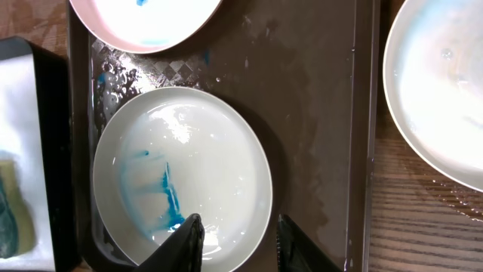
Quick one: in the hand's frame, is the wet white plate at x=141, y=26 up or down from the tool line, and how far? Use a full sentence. In the tool frame, the vertical correction needed to align with the wet white plate at x=141, y=26 is 68mm up.
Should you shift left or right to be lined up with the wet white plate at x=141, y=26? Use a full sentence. To center on the wet white plate at x=141, y=26, the arm must translate left.
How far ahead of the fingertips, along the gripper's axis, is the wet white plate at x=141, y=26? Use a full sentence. Moving straight along its axis, the tool tip reaches the level of the wet white plate at x=141, y=26 after 199mm.
